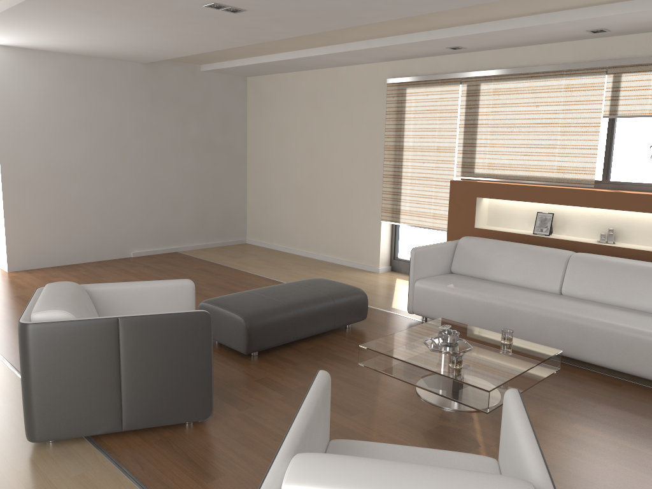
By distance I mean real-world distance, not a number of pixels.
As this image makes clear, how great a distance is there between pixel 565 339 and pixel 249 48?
452 centimetres

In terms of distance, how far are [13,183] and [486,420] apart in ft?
18.8

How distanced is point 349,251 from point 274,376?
3685 mm

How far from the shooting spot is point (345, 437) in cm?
299

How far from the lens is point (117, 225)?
733cm

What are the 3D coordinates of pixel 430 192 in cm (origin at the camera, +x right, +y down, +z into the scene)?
(117, -58, 629)

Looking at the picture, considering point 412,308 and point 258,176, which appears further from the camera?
point 258,176

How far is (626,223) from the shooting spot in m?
5.04

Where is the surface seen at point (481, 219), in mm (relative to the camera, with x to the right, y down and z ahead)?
(1636, -258, 5933)

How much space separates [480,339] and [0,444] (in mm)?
2815

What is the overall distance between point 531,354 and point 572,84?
9.36ft

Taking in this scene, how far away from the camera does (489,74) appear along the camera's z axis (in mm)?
5630

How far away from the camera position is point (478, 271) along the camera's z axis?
515 cm

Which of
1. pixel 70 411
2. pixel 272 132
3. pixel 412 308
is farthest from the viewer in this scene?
pixel 272 132

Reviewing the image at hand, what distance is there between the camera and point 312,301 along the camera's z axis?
4.39 meters

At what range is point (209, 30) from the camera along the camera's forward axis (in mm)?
5047

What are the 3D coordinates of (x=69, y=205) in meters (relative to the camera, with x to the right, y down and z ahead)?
(-3.12, -0.48, 6.87)

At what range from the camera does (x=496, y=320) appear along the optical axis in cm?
444

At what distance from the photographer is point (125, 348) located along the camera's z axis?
2.82 meters

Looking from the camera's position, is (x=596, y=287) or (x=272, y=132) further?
(x=272, y=132)

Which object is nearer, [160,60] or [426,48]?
[426,48]

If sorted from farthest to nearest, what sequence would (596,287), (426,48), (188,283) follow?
(426,48) > (596,287) > (188,283)

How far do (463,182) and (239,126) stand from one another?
12.8 ft
